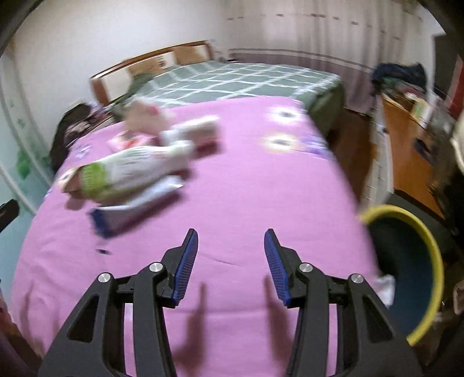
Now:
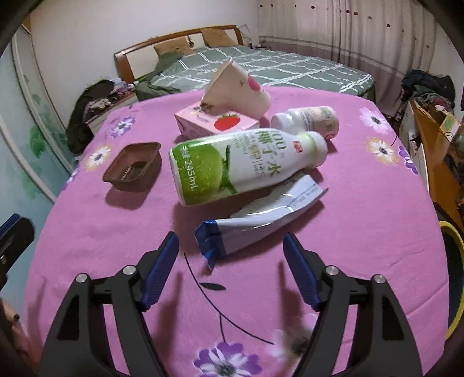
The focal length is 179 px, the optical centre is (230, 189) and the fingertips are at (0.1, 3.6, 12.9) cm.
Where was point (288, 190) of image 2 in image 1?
[153, 187]
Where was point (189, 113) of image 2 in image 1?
[116, 140]
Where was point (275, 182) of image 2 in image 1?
[141, 182]
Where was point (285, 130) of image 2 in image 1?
[167, 143]
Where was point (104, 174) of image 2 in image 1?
[65, 188]
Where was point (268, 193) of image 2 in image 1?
[143, 190]
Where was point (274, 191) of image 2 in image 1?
[147, 188]
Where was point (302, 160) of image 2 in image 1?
[164, 164]
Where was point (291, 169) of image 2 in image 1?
[151, 172]
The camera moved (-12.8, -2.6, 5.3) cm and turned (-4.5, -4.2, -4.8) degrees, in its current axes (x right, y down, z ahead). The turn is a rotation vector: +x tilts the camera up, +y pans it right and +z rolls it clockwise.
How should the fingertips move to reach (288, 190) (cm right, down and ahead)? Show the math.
Same point in image 1: (153, 187)
Lens distortion: too large to triangulate
Depth: about 15.2 cm
Right of the camera: about 5.2 cm
Down from the camera: about 0.1 cm
From the fingertips = (right, down, depth) - fingertips = (5.2, 0.1, 15.2) - (0.1, 3.6, 12.9) = (5.1, -3.5, 2.3) cm
If I closed now, would that point be between the fingertips? no
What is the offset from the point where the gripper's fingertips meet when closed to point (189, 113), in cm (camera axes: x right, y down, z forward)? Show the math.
Same point in image 1: (116, 140)
Lens distortion: too large to triangulate
Depth: about 22.8 cm
Right of the camera: about -5.6 cm
Down from the camera: about -10.5 cm
From the fingertips = (right, down, depth) - fingertips = (-5.6, -10.5, 22.8) - (0.1, 3.6, 12.9) = (-5.7, -14.1, 9.9) cm
If I closed now, would that point be between the fingertips? no
